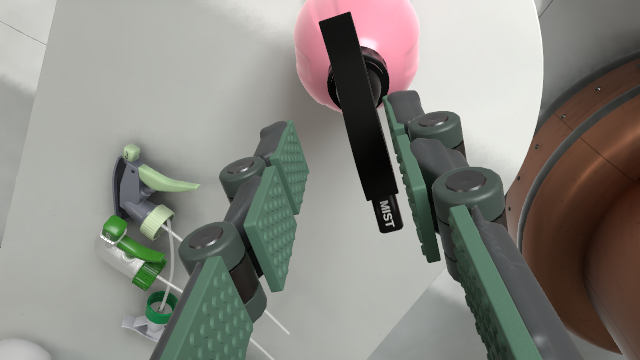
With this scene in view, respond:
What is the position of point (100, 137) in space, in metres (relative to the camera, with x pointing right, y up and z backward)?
(-0.195, 0.038, -0.419)

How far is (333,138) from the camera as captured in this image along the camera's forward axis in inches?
15.99

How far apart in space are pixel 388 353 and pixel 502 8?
91.1 centimetres

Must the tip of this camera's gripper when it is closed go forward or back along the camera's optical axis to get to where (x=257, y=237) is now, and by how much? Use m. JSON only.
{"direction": "back", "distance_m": 0.046}

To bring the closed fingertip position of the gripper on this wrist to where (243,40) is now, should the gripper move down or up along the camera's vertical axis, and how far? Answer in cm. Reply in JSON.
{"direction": "up", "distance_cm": 10.2}

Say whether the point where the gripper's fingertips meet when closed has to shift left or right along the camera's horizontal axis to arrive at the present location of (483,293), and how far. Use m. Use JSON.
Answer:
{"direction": "right", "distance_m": 0.020}

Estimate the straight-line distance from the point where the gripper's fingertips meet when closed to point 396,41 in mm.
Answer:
112

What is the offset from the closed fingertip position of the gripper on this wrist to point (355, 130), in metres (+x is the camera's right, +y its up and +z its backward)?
(0.007, 0.013, -0.031)

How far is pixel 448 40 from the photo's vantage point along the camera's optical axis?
362 mm

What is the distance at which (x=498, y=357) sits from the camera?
0.258ft

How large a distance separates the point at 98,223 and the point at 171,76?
177mm

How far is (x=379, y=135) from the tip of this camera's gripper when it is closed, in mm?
35

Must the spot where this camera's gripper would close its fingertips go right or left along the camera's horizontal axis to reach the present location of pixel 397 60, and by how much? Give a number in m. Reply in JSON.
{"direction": "right", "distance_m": 0.033}

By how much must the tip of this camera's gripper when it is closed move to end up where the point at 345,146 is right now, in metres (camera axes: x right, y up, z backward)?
(0.014, 0.021, -0.239)

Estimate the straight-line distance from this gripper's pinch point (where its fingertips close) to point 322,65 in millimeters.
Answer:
102

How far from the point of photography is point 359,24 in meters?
0.249

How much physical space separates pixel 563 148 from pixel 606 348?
0.368 m

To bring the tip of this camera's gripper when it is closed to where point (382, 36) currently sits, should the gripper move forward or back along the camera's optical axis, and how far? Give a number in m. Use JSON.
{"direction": "forward", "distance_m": 0.080}

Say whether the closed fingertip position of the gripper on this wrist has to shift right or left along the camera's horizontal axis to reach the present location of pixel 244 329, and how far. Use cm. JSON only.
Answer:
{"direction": "left", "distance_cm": 2.7}

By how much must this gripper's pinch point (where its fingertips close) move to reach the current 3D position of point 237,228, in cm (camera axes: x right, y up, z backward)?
(-3.1, -2.1, 4.0)
